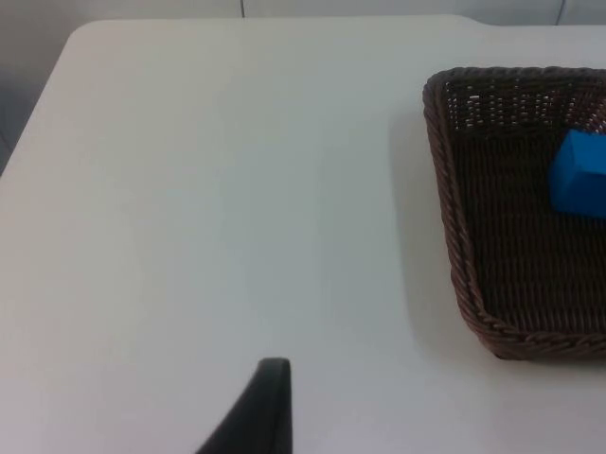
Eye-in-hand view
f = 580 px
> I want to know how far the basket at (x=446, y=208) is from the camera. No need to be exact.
0.44m.
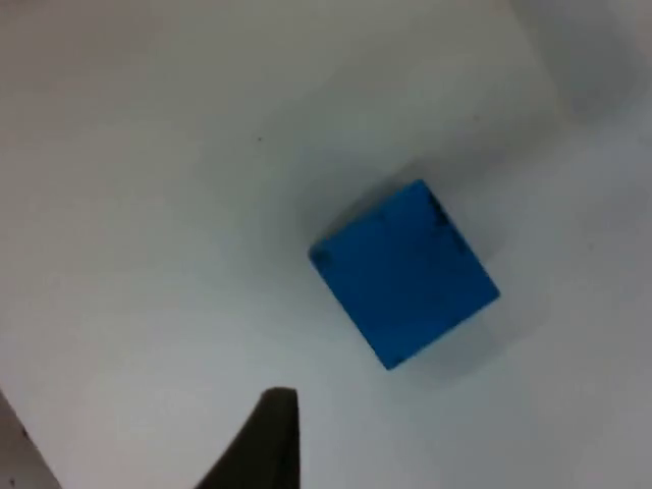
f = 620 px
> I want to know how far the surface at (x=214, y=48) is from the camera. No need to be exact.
0.26m.
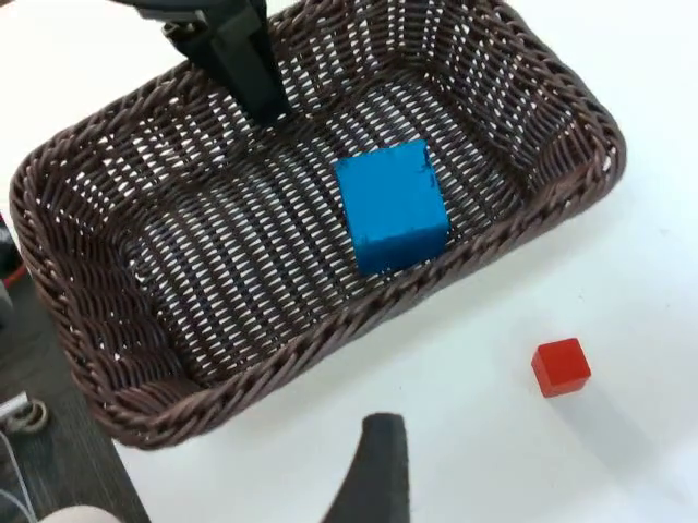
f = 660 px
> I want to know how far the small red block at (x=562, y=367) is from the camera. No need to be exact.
0.45m.
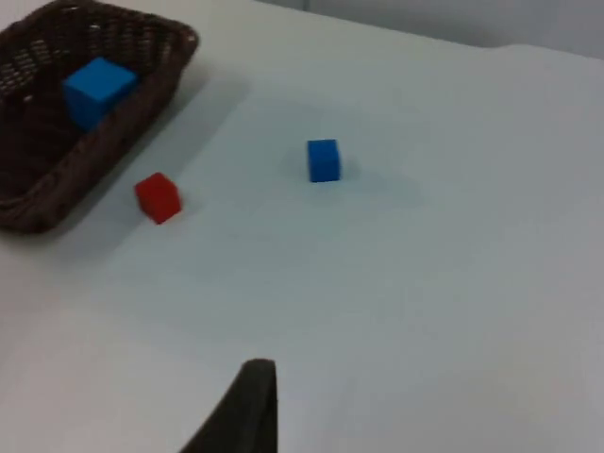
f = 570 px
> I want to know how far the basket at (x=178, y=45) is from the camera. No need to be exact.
0.61m.
